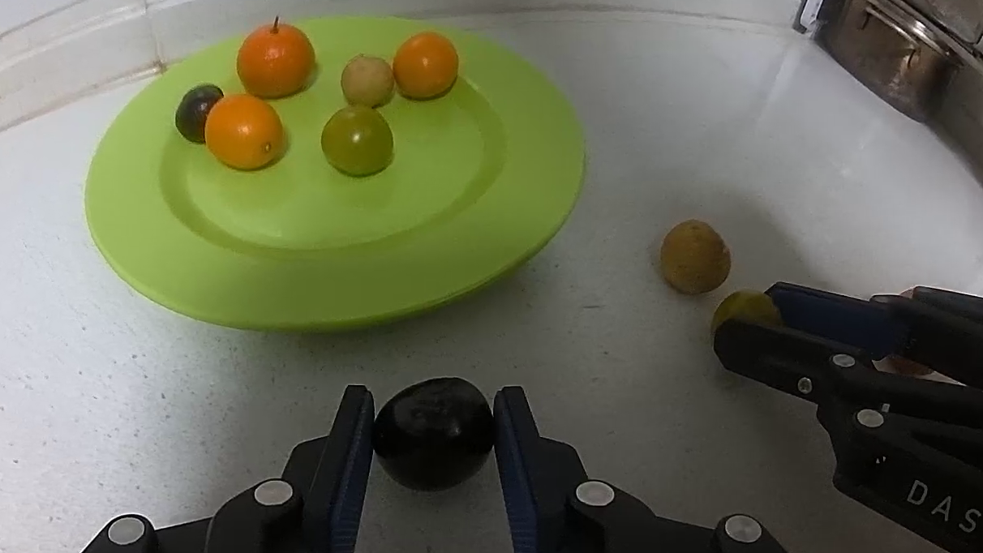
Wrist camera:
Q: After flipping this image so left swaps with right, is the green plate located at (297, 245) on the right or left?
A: right
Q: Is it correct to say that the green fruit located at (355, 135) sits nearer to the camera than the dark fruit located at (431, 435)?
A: no
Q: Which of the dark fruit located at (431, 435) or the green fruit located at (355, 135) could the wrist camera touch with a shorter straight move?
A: the dark fruit
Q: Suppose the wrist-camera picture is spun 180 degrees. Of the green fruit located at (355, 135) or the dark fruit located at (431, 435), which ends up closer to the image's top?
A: the dark fruit
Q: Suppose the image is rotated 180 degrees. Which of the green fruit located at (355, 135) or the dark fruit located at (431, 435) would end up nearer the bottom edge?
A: the green fruit
